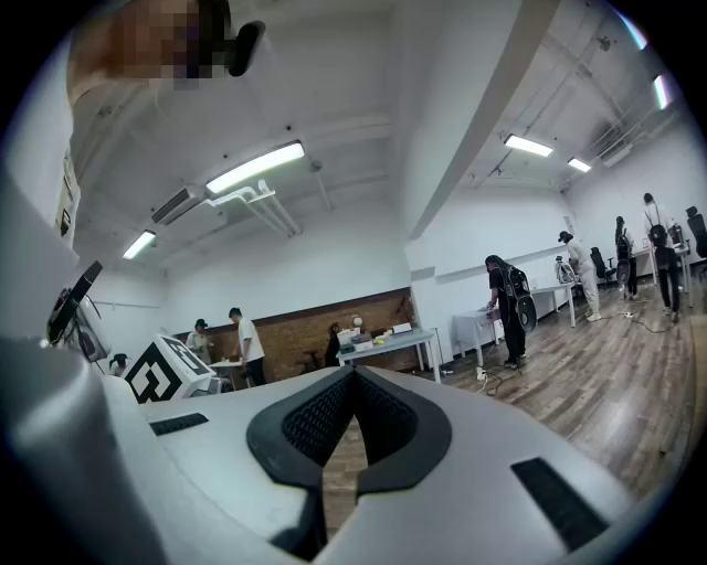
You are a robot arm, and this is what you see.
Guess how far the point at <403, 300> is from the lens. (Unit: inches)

roughly 101.4 in

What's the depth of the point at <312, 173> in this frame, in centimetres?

roughly 195.1 cm

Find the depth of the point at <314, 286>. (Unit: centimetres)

roughly 253.5 cm

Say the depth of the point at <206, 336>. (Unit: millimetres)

roughly 2509 mm

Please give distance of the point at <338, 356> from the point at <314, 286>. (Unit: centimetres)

roughly 116.9 cm

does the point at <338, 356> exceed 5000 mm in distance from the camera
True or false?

false

